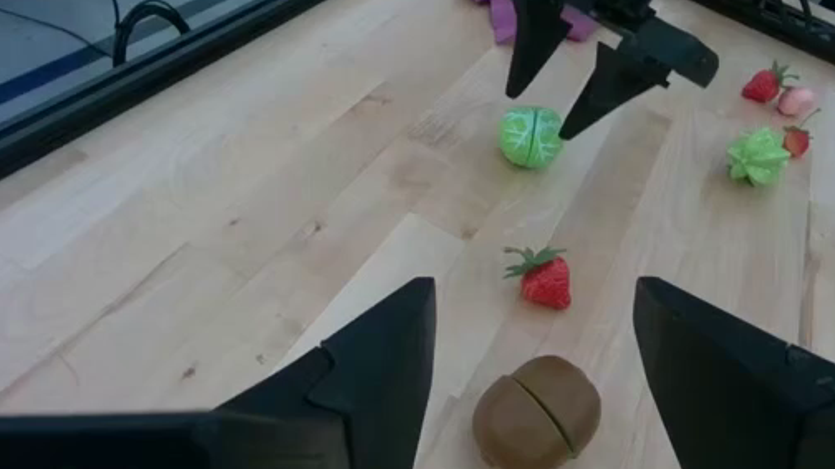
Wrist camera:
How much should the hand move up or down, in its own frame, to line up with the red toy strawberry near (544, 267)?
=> down 0.094m
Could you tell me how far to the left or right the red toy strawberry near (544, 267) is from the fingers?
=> right 0.022m
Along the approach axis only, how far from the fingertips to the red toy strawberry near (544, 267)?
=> 0.212m
